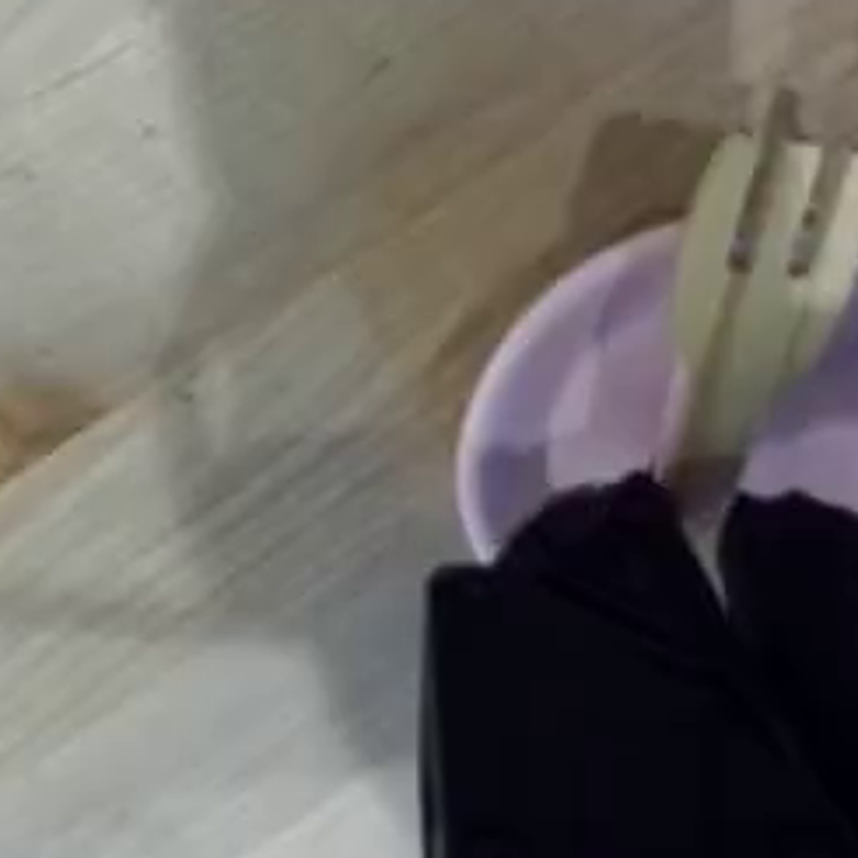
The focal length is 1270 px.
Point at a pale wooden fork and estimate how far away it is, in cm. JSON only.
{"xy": [779, 222], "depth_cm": 19.2}
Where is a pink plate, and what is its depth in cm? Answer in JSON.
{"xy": [576, 397], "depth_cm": 20.9}
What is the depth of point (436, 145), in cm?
19.1
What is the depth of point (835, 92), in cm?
19.9
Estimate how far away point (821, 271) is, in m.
0.194
